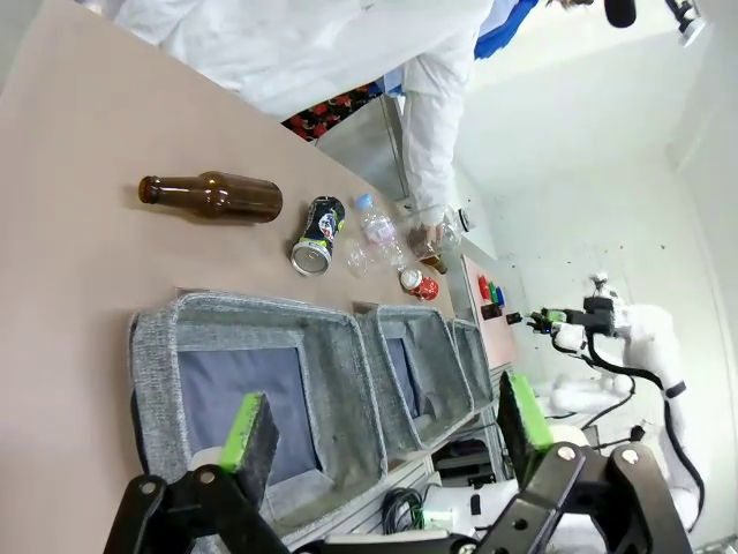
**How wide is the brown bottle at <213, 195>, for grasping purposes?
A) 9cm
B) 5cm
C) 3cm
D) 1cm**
B

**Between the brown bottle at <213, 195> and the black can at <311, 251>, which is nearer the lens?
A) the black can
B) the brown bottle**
B

